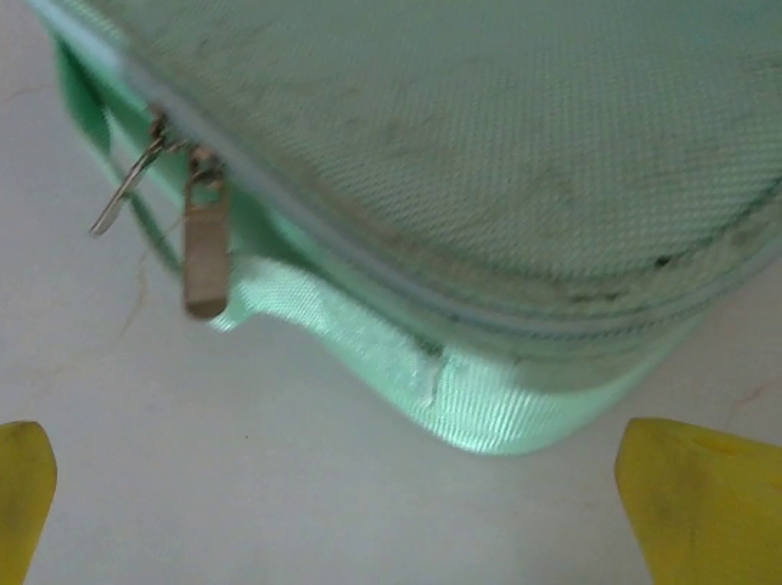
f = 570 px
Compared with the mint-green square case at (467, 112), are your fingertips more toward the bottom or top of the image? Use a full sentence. The fingertips are nearer the bottom of the image than the mint-green square case at (467, 112).
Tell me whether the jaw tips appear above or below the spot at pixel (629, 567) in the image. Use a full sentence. The jaw tips appear above the spot at pixel (629, 567) in the image.
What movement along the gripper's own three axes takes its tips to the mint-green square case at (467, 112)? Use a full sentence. The fingertips will meet the mint-green square case at (467, 112) after a gripper-frame move of 2cm right, 5cm up and 4cm forward.
